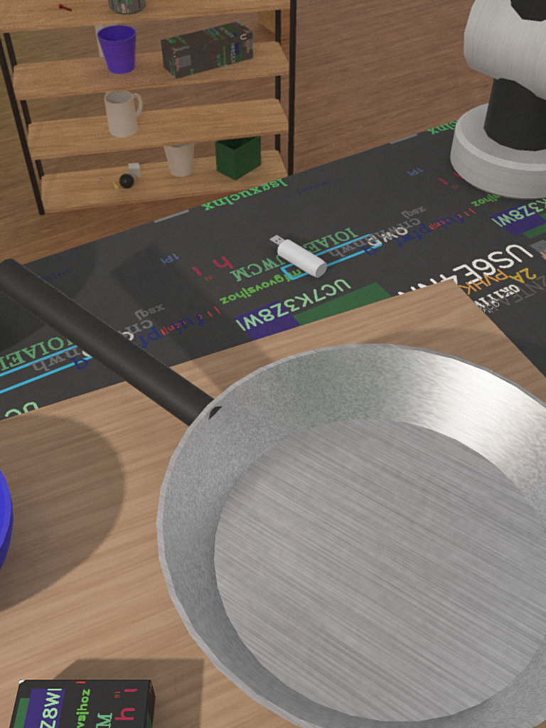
From where the picture was taken, the pan @ (x=350, y=527) is about 0.442 meters away.
Of the two, the plug @ (x=298, y=256) and the surface at (x=373, y=379), the one nearest the camera is the surface at (x=373, y=379).
The depth of the surface at (x=47, y=37) exceeds that of the surface at (x=13, y=438) by 2.273 meters.
From the lens, the surface at (x=373, y=526) is about 0.443 meters away.
The surface at (x=377, y=613) is at a depth of 0.406 meters.
Between the surface at (x=35, y=75) and the surface at (x=367, y=485), the one more in the foreground is the surface at (x=367, y=485).
The plug @ (x=298, y=256) and the pan @ (x=350, y=527) are 0.238 meters apart.
